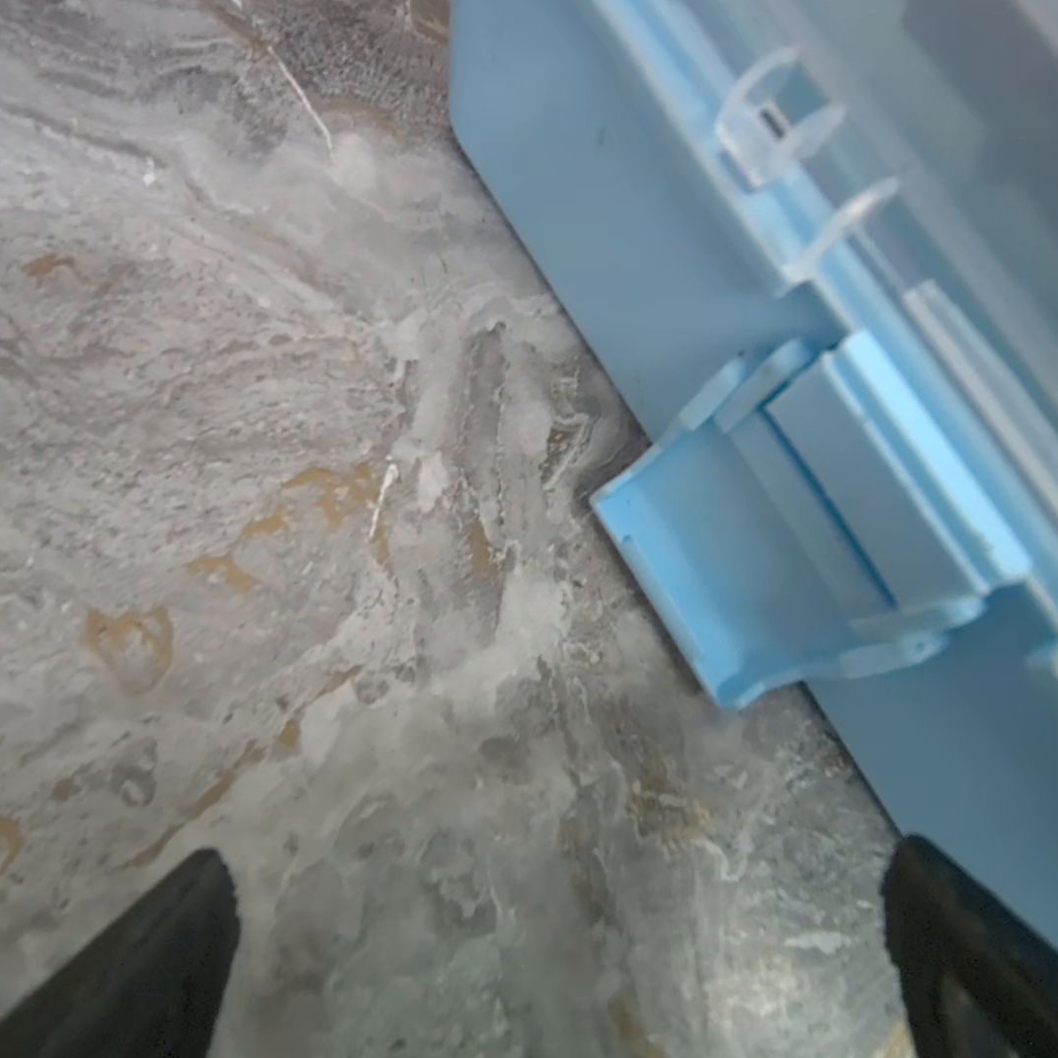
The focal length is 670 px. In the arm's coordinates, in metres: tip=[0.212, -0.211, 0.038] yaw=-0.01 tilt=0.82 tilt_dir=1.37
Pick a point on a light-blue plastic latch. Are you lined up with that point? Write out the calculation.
Light-blue plastic latch: pixel (803, 522)
Going straight down, the gripper lands at: (516, 851)
Error right in the picture ≈ 0.036 m
Error up in the picture ≈ 0.047 m
Picture right, in the arm's axes = (cos(yaw), sin(yaw)) = (cos(-0.01), sin(-0.01)) = (1.000, -0.010)
Picture up, in the arm's axes = (-sin(yaw), cos(yaw)) = (0.010, 1.000)
Move = error right * picture right + error up * picture up = 0.036 * (1.000, -0.010) + 0.047 * (0.010, 1.000) = (0.036, 0.047) m
Target = tip + move = (0.212, -0.211) + (0.036, 0.047) = (0.248, -0.164) m
Length of the move = sqrt(0.036^2 + 0.047^2) = 0.059 m
Lined up (within 0.02 m)? 0.059 >= 0.02, so no
